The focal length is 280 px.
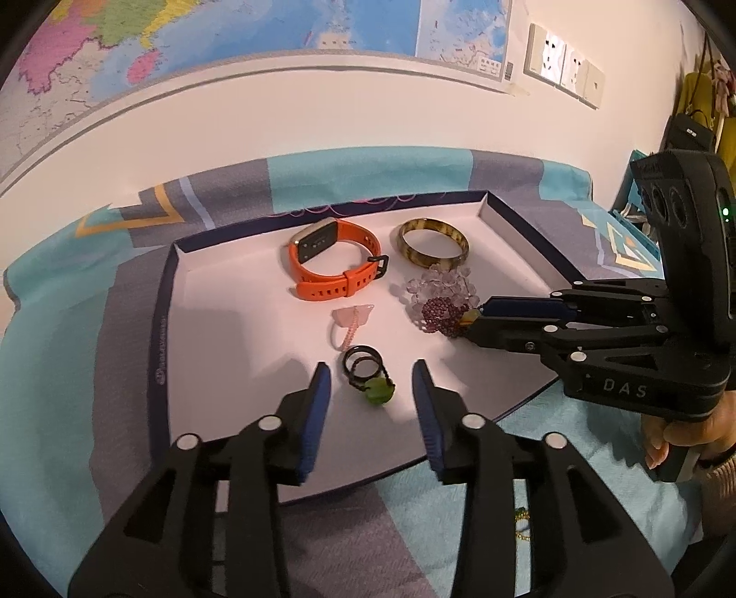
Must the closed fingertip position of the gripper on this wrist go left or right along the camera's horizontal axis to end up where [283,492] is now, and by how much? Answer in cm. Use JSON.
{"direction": "left", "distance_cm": 4.0}

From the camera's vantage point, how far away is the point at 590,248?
274 millimetres

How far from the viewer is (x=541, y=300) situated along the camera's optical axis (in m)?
0.148

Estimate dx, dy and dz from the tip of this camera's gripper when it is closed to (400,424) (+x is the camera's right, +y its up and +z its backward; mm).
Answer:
(16, -30, -4)

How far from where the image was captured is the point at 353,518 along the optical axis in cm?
10.0

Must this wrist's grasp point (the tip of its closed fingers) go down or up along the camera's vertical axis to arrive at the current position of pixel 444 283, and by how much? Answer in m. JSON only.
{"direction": "up", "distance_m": 0.044}

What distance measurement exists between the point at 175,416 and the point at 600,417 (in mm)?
260

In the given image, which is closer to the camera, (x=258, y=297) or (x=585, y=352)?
(x=585, y=352)

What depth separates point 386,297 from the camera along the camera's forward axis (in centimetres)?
19.1

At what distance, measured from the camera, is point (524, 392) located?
14.8 cm

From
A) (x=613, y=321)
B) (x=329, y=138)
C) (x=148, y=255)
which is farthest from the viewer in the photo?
(x=329, y=138)

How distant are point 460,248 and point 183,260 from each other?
0.758 feet

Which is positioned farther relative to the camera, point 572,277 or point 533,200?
point 533,200

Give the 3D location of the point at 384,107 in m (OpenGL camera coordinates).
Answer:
(0.016, 0.208, -0.260)

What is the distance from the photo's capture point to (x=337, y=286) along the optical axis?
0.177 metres

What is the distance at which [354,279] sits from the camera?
18.0 centimetres

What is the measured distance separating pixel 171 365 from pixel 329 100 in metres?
0.270

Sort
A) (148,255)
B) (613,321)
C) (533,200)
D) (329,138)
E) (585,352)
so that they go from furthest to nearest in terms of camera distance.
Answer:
(533,200), (329,138), (148,255), (613,321), (585,352)

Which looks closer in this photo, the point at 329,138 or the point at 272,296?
the point at 272,296

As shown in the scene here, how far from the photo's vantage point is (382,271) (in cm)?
20.1

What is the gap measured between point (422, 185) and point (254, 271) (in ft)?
0.740

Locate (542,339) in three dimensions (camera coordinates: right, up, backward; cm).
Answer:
(8.5, -2.1, -12.0)

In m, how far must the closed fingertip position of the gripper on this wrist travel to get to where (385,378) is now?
0.018

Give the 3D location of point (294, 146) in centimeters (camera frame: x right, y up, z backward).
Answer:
(-7.9, 15.8, -25.8)

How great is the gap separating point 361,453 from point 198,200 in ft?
0.870

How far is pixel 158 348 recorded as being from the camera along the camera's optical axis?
12.0cm

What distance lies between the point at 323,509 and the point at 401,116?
0.353m
